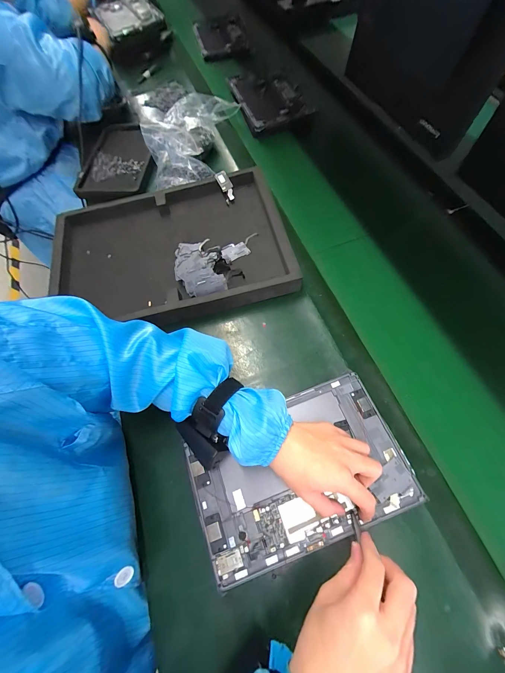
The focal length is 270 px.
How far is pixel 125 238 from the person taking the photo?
1.747 feet

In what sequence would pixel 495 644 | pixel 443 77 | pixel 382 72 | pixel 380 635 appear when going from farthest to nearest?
pixel 382 72
pixel 443 77
pixel 495 644
pixel 380 635

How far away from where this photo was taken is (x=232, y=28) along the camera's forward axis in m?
0.836

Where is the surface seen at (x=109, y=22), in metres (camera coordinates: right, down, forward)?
(-0.405, -0.888, 0.768)

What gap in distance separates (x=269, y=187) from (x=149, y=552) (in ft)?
2.084

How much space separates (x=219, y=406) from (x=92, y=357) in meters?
0.141

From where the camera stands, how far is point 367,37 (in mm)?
599

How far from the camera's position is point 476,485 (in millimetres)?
369

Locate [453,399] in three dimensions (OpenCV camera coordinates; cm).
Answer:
(30.7, 9.6, 41.5)

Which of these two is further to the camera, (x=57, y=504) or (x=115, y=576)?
(x=115, y=576)

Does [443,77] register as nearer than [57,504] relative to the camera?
No

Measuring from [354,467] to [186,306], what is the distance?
1.052ft

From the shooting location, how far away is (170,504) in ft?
1.187

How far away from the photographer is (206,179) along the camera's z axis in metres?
0.554

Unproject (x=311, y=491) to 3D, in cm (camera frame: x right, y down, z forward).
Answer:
(6.2, 16.3, 28.5)

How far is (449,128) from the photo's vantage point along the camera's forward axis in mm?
522

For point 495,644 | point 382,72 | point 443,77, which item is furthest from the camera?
point 382,72

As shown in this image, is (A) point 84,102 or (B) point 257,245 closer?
(B) point 257,245

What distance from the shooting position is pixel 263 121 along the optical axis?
66.4 cm

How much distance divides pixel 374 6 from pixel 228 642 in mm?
1116

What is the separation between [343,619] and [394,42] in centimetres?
89.1

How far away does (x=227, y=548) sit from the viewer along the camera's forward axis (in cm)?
31.1

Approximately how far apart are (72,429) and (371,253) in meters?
0.548
